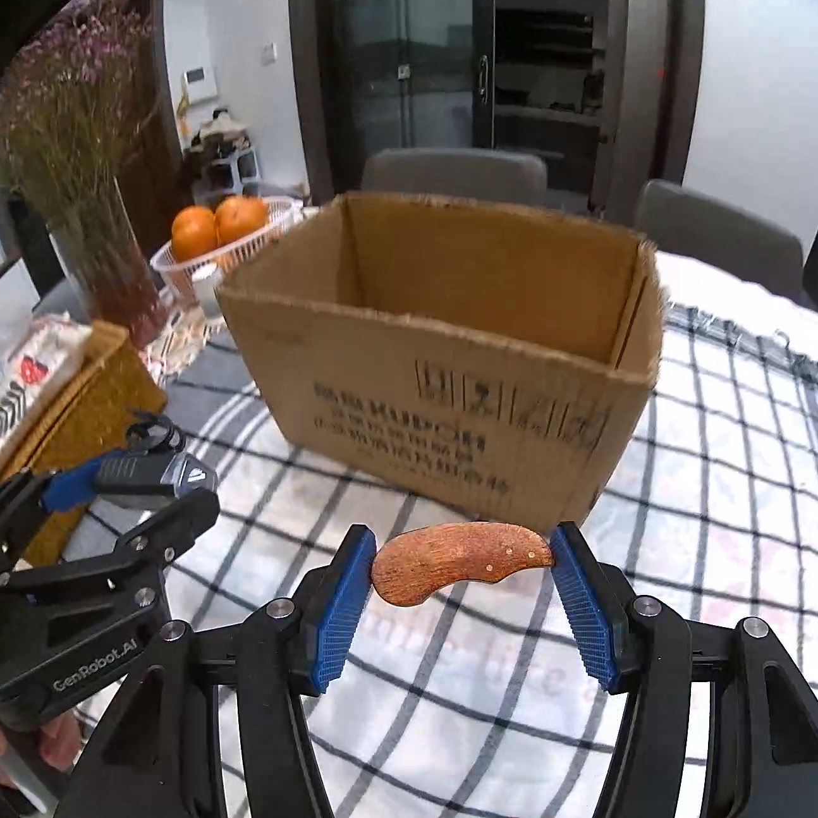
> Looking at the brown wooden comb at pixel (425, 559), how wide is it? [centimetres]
The brown wooden comb at pixel (425, 559): about 1.8cm.
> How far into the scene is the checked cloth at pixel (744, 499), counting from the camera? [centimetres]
Close to 25.5cm.
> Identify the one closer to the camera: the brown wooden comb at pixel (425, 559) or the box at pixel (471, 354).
Going with the brown wooden comb.
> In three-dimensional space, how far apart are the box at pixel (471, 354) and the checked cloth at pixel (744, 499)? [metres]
approx 0.269m
